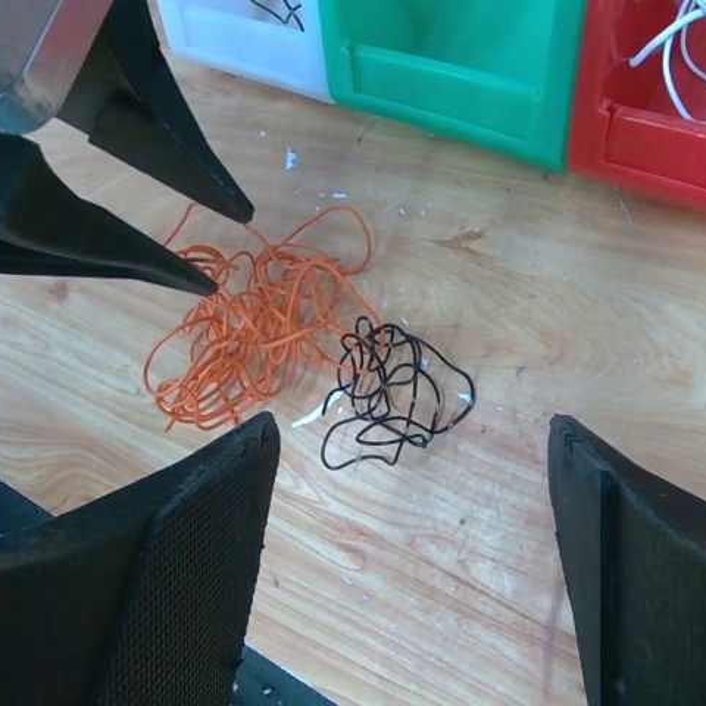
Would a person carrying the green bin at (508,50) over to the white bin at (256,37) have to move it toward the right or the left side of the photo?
Left.
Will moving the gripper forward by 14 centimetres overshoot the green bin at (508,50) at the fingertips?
No.
